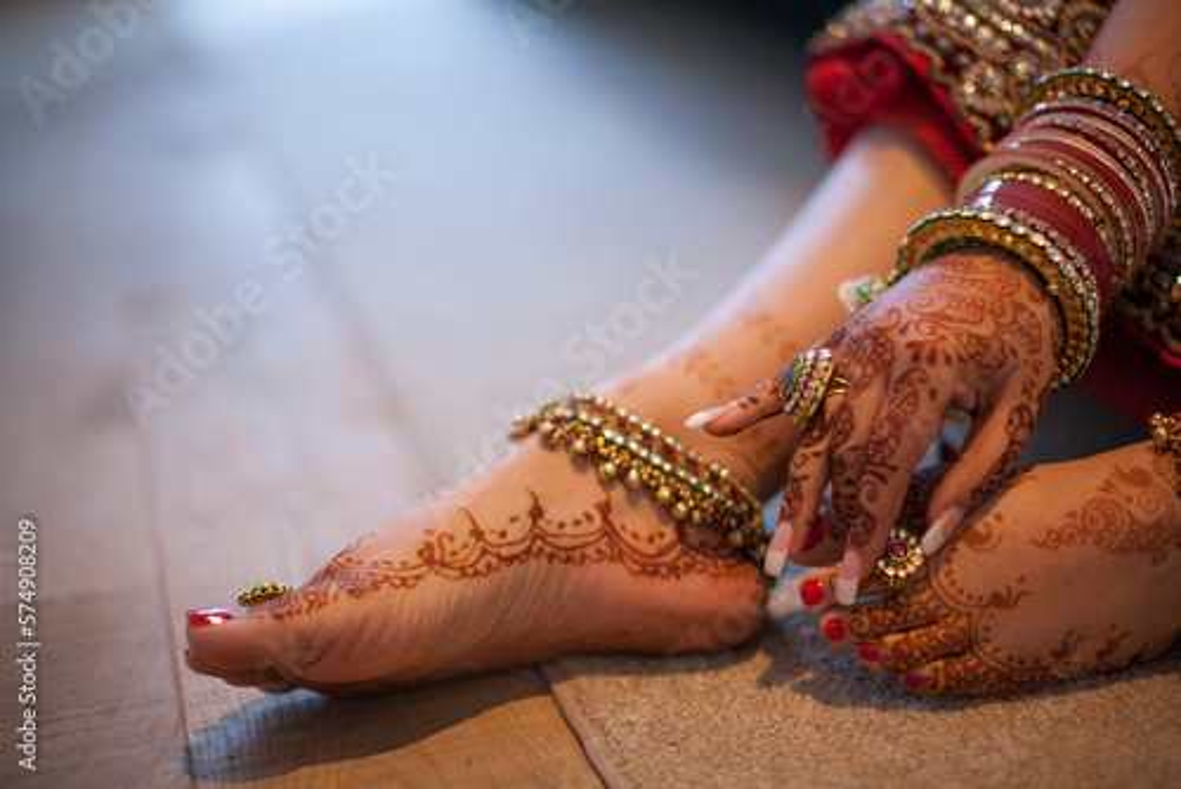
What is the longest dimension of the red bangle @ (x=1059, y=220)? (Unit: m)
0.062 metres

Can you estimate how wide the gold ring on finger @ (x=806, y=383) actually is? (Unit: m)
0.030 metres

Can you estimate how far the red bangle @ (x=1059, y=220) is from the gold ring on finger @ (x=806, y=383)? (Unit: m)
0.129 metres

